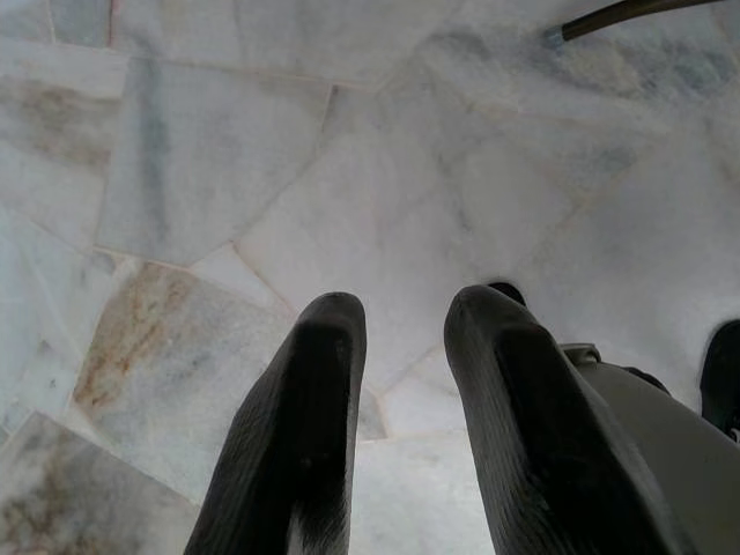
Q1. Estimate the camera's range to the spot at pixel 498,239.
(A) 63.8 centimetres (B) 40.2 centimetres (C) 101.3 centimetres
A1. (A)

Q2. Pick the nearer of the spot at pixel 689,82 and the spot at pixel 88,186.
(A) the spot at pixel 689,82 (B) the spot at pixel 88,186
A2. (A)

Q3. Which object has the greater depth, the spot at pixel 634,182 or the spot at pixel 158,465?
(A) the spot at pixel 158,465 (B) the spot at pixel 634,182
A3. (A)

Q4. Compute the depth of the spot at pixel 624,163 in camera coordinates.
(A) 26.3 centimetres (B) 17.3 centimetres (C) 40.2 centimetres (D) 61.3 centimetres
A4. (D)

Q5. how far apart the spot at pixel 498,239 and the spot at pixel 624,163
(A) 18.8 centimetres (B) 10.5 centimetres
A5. (A)

